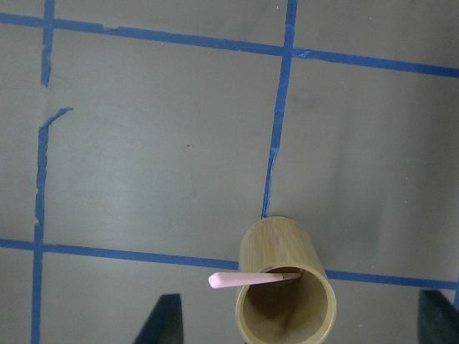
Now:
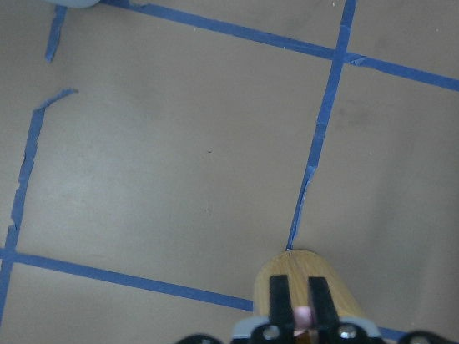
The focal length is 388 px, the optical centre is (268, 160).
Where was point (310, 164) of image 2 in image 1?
[273, 146]
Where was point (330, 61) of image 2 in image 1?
[280, 57]
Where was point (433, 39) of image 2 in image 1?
[367, 27]
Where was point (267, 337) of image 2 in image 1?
on the gripper
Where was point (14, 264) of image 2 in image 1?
[44, 253]
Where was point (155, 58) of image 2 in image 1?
[132, 72]
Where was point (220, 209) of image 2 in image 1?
[204, 192]
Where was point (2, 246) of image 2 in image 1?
[32, 240]
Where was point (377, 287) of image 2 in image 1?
[341, 240]
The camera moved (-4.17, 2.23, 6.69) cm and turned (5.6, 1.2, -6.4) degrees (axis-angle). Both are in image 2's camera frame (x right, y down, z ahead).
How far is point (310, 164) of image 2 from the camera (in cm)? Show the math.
In image 1: (273, 146)
Lens distortion: small
Without the rotation = (273, 146) rotated by (-5.6, -1.2, 6.4) degrees = (264, 184)
Shift in x = 264 - 310 = -46 px
Pixels from centre = 264 - 268 = -4 px
Depth = (focal length × move right - pixels from centre × move ahead) / shift = (388 × (-4.17) - (-4) × 6.69) / (-46) = (-1617.96 - (-26.76)) / (-46) = -1591.2 / (-46) = 34.6 cm
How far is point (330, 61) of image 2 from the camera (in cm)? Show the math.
In image 1: (280, 57)
Lens distortion: small
Without the rotation = (280, 57) rotated by (-5.6, -1.2, 6.4) degrees = (281, 98)
Shift in x = 281 - 330 = -49 px
Pixels from centre = 281 - 268 = 13 px
Depth = (focal length × move right - pixels from centre × move ahead) / shift = (388 × (-4.17) - 13 × 6.69) / (-49) = (-1617.96 - 86.97) / (-49) = -1704.93 / (-49) = 34.8 cm
